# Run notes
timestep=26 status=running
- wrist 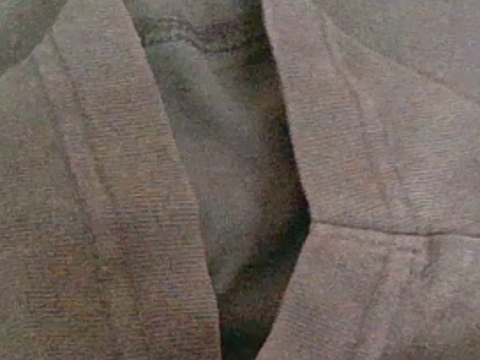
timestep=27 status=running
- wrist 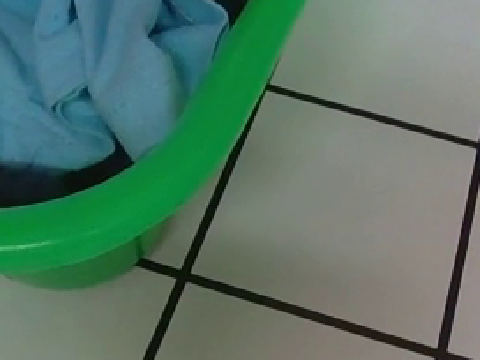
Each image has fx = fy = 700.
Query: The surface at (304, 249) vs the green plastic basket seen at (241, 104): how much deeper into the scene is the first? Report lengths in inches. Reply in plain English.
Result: The surface at (304, 249) is farther from the camera than the green plastic basket seen at (241, 104) by 3.2 in.
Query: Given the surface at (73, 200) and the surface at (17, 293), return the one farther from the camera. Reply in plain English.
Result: Of the surface at (73, 200) and the surface at (17, 293), the more remote from the camera is the surface at (17, 293).
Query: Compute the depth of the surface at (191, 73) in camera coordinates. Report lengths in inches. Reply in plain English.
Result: The camera sees the surface at (191, 73) at a depth of 8.5 in.
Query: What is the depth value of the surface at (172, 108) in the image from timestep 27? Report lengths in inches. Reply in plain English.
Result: The distance between the lens and the surface at (172, 108) in the image from timestep 27 is 8.0 in.
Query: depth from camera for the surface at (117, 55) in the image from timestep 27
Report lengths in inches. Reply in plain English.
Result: Measured from the camera, the surface at (117, 55) in the image from timestep 27 is 8.2 in away.
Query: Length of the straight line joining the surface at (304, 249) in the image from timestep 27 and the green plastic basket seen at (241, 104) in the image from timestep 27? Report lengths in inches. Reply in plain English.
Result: The direct distance between the surface at (304, 249) in the image from timestep 27 and the green plastic basket seen at (241, 104) in the image from timestep 27 works out to 3.8 in.
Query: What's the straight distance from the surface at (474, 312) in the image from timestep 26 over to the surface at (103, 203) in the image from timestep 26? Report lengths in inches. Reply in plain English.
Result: The surface at (103, 203) in the image from timestep 26 lies at a distance from the surface at (474, 312) in the image from timestep 26 of about 3.3 in.
